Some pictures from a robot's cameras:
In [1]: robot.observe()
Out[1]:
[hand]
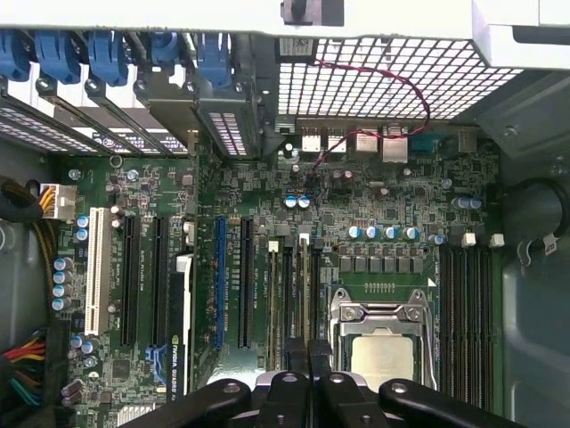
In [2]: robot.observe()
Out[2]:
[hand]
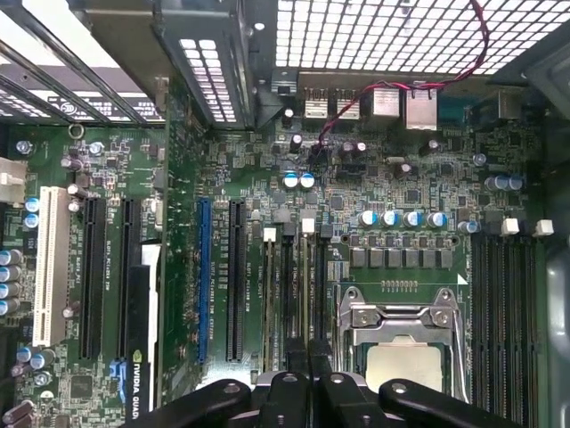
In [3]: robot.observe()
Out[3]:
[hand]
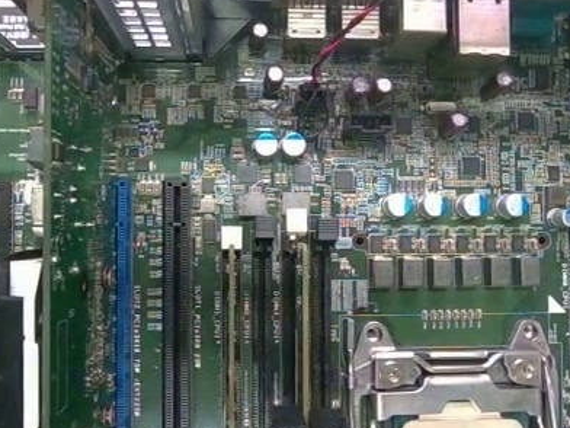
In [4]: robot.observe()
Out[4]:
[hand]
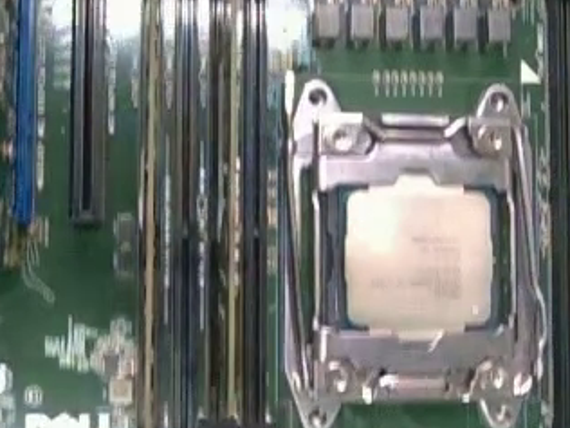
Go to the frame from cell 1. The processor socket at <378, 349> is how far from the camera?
Roughly 24.5 cm
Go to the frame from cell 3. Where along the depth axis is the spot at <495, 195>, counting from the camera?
Roughly 20.8 cm
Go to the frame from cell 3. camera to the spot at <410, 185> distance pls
Roughly 20.5 cm
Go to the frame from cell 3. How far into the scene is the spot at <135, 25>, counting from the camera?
Roughly 16.7 cm
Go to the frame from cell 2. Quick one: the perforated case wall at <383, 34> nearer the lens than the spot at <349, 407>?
No
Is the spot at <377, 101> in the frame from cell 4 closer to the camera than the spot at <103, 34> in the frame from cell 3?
No
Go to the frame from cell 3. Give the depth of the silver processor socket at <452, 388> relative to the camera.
Roughly 19.7 cm
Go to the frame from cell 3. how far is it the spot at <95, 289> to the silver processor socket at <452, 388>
Roughly 12.3 cm
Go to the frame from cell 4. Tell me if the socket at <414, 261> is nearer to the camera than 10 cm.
No
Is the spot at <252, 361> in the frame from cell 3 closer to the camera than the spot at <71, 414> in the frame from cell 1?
Yes
